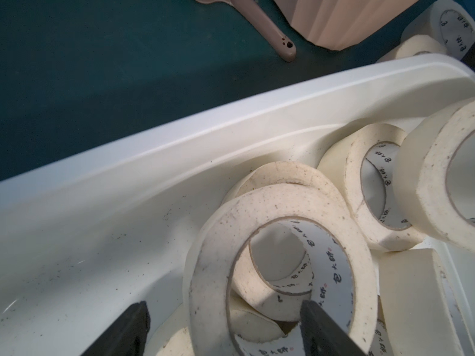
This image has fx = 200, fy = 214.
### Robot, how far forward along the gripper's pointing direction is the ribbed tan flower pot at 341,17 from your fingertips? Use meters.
0.18m

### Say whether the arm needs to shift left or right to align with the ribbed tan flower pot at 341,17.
right

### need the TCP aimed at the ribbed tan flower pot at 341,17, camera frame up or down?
up

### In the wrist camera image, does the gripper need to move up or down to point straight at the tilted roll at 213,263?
up

